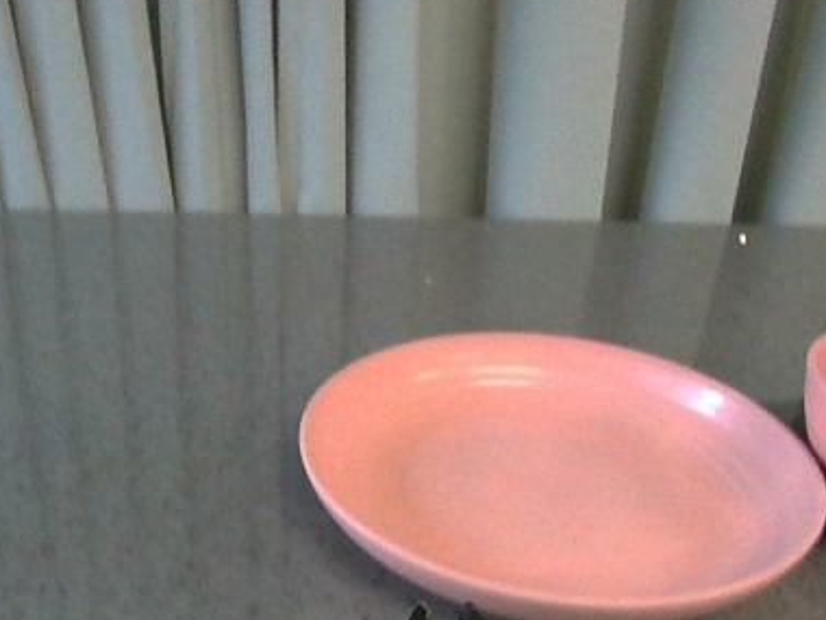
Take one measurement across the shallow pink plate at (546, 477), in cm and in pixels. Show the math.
Actual size ~ 18.2 cm
Opposite edges: (301, 438), (822, 525)
Size in pixels = sqrt((822 - 301)**2 + (525 - 438)**2) = 528 px
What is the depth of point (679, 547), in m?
0.316
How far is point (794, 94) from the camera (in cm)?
68.2
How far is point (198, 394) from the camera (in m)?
0.423
